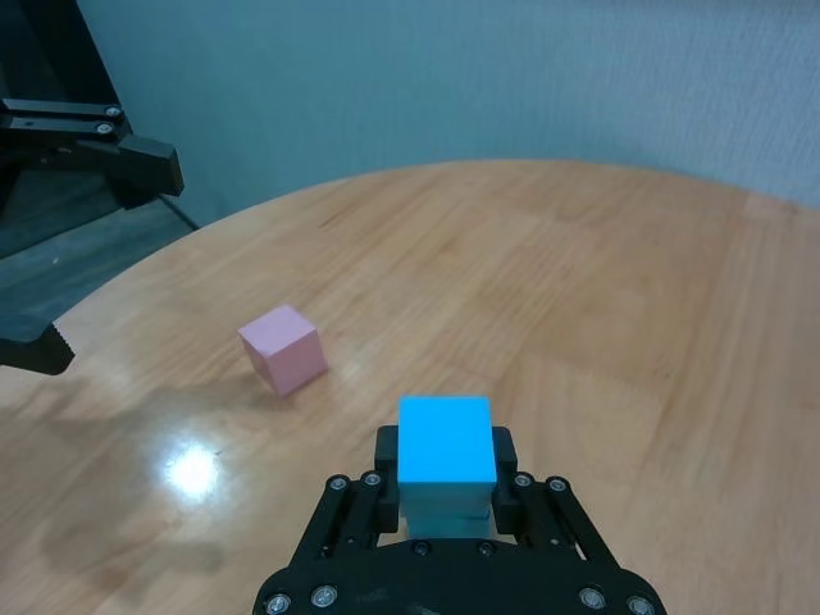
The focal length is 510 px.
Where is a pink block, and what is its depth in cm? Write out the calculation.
Pixel: (279, 340)
Edges: (265, 314), (305, 383)
Span in the image = sqrt((305 - 265)^2 + (383 - 314)^2) = 80 px
True span ≈ 4.2 cm
Distance = focal length * true span / span in the image = 510 * 4.2 / 80 = 26.8 cm
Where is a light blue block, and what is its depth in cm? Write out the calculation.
Pixel: (445, 432)
Edges: (447, 397), (447, 500)
Span in the image = 500 - 397 = 103 px
True span ≈ 3.0 cm
Distance = focal length * true span / span in the image = 510 * 3.0 / 103 = 14.9 cm
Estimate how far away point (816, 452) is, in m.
0.214
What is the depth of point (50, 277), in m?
1.748
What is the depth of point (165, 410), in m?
0.265
